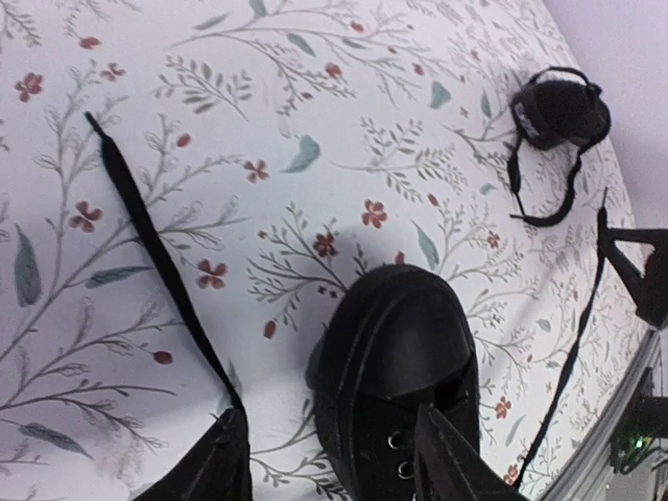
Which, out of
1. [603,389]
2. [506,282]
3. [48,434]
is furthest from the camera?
[603,389]

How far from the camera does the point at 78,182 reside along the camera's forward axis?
12.8cm

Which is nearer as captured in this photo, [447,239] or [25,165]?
[25,165]

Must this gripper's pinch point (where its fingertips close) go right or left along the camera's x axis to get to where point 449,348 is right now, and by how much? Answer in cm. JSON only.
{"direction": "right", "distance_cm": 5.1}

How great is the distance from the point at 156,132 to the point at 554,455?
39.0 centimetres

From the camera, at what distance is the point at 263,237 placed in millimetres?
163

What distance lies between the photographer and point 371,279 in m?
0.149

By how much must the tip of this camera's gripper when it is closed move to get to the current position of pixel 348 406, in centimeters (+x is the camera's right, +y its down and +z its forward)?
(0.6, 1.0, 3.4)

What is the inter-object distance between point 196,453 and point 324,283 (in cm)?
11.3

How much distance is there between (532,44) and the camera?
0.371 m

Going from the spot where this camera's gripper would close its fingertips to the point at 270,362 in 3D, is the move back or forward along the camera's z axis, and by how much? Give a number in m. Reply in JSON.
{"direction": "forward", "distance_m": 0.060}

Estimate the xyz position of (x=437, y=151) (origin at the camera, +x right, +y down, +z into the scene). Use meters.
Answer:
(0.073, -0.063, 0.228)

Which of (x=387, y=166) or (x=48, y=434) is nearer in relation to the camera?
(x=48, y=434)

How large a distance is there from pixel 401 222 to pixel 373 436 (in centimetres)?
11.9

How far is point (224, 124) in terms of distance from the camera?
0.539 feet

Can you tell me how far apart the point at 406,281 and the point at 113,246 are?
0.408ft

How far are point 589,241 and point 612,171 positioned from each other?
0.204m

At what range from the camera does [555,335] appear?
262 mm

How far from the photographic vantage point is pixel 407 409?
0.130m

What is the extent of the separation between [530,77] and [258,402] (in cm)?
41.6

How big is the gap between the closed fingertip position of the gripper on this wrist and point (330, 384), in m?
0.044

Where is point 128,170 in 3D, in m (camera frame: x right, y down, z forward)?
(-0.090, -0.033, 0.139)

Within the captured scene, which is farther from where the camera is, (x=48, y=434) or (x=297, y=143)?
(x=297, y=143)

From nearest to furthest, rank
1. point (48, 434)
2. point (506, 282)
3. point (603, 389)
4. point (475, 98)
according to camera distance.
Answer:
point (48, 434) → point (506, 282) → point (475, 98) → point (603, 389)

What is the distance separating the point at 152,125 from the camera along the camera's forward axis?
0.483 ft

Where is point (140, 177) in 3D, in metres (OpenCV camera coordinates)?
(-0.085, -0.030, 0.141)

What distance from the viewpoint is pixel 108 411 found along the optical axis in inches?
4.61
